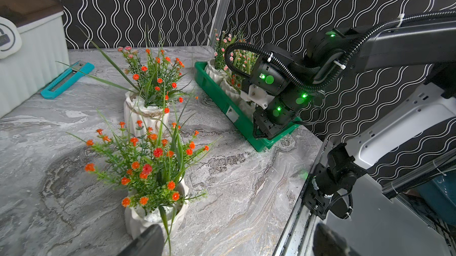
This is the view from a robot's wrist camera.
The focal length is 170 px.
Should the jaws be shifted right to match up with the potted gypsophila located at <147, 150>? Return a boolean. -> false
Still short of the green storage box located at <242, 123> after the jaws advance 10 inches straight ahead? Return a boolean. -> true
